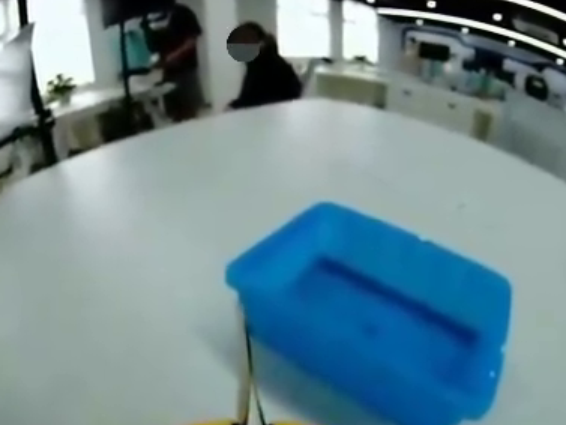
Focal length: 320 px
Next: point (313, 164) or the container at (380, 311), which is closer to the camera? the container at (380, 311)
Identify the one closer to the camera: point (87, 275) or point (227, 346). point (227, 346)
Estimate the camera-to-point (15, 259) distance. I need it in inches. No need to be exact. approx. 11 in
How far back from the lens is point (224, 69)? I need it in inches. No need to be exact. approx. 148 in
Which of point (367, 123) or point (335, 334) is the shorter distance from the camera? point (335, 334)
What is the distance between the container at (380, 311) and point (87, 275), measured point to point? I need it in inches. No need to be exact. approx. 10 in
